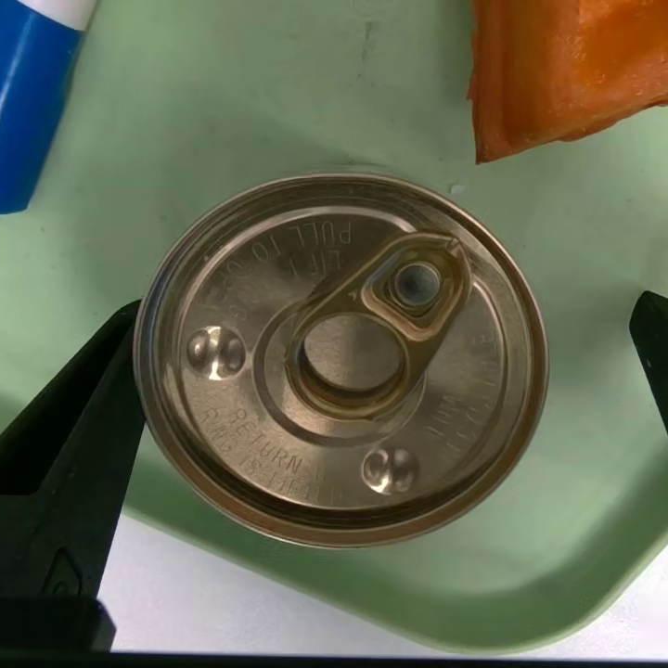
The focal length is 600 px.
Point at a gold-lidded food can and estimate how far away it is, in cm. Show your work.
Location: (343, 344)
Opposite edges: (145, 408), (537, 310)
Span in the image = √((537 − 145)² + (408 − 310)²) = 404 px
True span ≈ 6.6 cm
Depth = focal length × true span / span in the image = 600 × 6.6 / 404 = 9.8 cm
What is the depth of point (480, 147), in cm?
9.8
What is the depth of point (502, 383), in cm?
9.9
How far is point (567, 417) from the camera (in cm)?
13.7
